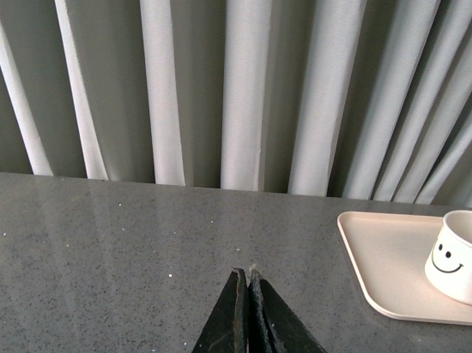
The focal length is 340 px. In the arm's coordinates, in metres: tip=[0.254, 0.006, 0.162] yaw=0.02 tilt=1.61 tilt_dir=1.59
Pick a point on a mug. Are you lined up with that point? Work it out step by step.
Mug: at (456, 264)
Where the gripper would land, going straight down: below the image
Gap right in the image: about 0.286 m
Gap up in the image: about 0.243 m
Image right, in the arm's axes = (cos(yaw), sin(yaw)) = (cos(0.02), sin(0.02)) = (1.000, 0.020)
Image up, in the arm's axes = (-sin(yaw), cos(yaw)) = (-0.020, 1.000)
Move = gap right * image right + gap up * image up = 0.286 * (1.000, 0.020) + 0.243 * (-0.020, 1.000) = (0.281, 0.249) m
New position = tip + move = (0.254, 0.006) + (0.281, 0.249) = (0.535, 0.255) m
Distance to move = sqrt(0.281^2 + 0.249^2) = 0.375 m
Lined up (within 0.02 m)? 0.375 >= 0.02, so no
